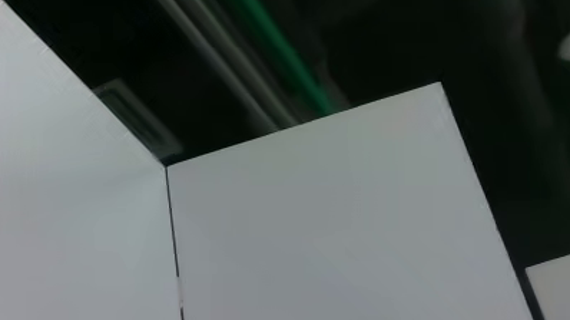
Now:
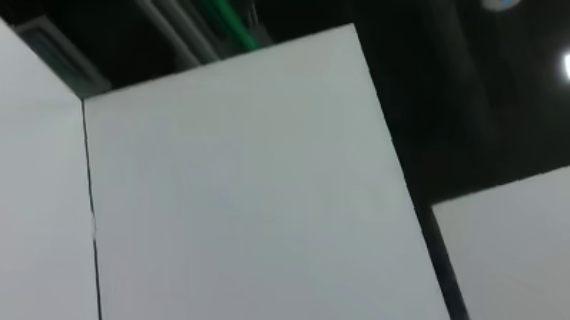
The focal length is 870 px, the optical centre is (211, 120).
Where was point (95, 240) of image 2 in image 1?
[182, 308]
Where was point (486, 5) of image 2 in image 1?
[563, 55]
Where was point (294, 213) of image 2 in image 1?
[386, 282]
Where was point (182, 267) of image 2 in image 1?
out of view
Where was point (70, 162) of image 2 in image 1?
[155, 230]
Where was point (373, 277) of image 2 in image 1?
out of view
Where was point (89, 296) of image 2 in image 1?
out of view
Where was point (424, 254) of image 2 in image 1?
out of view
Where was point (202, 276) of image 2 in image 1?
out of view
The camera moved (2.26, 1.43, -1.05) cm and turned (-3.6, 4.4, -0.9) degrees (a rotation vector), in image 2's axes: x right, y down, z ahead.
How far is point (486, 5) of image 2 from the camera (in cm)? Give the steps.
In image 1: (563, 55)
Lens distortion: small
Corrected for the turn = (563, 55) rotated by (3.6, -4.4, 0.9) degrees = (491, 7)
Disparity in x = 491 − 486 = 5 px, too small to triangulate
Estimated depth ≈ 454.2 cm
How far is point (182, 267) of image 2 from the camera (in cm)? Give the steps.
In image 1: out of view, so can't triangulate
Estimated depth ≈ 106.9 cm
